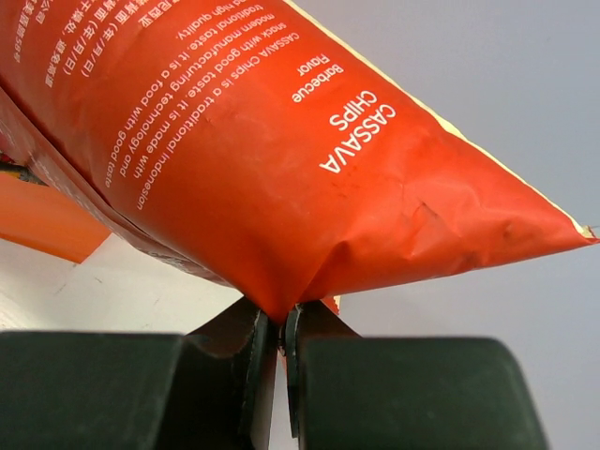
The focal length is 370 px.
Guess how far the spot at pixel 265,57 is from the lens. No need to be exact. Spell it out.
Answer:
Ninety-one millimetres
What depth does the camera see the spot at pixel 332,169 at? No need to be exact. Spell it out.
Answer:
Eighty-six millimetres
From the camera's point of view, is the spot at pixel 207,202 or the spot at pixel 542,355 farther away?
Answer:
The spot at pixel 542,355
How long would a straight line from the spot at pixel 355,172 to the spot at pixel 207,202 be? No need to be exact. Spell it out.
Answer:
Thirty-seven millimetres
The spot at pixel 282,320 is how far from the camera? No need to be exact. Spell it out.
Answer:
Ninety millimetres
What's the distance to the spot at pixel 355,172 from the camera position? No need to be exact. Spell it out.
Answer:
Eighty-six millimetres
